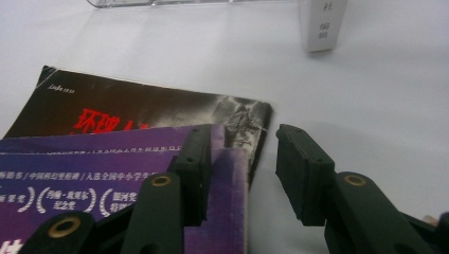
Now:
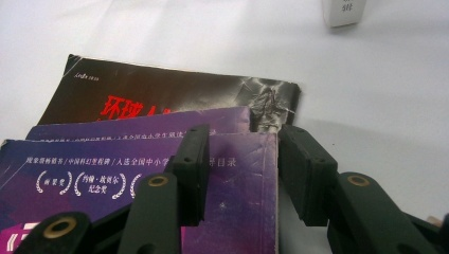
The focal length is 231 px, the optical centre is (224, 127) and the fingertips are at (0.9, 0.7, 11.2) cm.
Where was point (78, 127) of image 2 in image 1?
[50, 140]
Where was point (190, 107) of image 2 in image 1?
[167, 123]
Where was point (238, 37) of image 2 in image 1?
[216, 57]
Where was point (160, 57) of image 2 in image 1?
[138, 73]
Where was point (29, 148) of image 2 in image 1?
out of view
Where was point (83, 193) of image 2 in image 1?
[47, 210]
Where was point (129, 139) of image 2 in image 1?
[103, 153]
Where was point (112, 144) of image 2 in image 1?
[82, 158]
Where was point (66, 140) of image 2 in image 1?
[35, 153]
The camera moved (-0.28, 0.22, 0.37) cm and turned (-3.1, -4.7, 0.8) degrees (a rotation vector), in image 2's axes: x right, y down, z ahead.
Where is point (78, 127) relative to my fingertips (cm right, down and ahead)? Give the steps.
Match in image 1: (50, 140)
Lens distortion: small
Without the rotation = (50, 140) rotated by (3.1, 4.7, -0.8) degrees = (78, 129)
Disparity in y = 129 - 127 = 2 px, too small to triangulate
Depth: about 16.4 cm
Right of the camera = (x - centre x) * depth / focal length = (78 - 224) * 16.4 / 231 = -10.4 cm
Down from the camera = (y - centre y) * depth / focal length = (127 - 127) * 16.4 / 231 = 0.0 cm
From the fingertips = (right, down, depth) - fingertips = (-10.4, 0.0, 16.4) - (0.9, 0.7, 11.2) = (-11.3, -0.7, 5.2) cm
Between the fingers? no
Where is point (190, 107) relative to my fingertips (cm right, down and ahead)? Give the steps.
Match in image 1: (167, 123)
Lens distortion: small
Without the rotation = (167, 123) rotated by (3.1, 4.7, -0.8) degrees = (187, 111)
Disparity in y = 111 - 107 = 4 px, too small to triangulate
Depth: about 14.6 cm
Right of the camera = (x - centre x) * depth / focal length = (190 - 224) * 14.6 / 231 = -2.1 cm
Down from the camera = (y - centre y) * depth / focal length = (107 - 127) * 14.6 / 231 = -1.3 cm
From the fingertips = (right, down, depth) - fingertips = (-2.1, -1.3, 14.6) - (0.9, 0.7, 11.2) = (-3.0, -2.0, 3.4) cm
Between the fingers? no
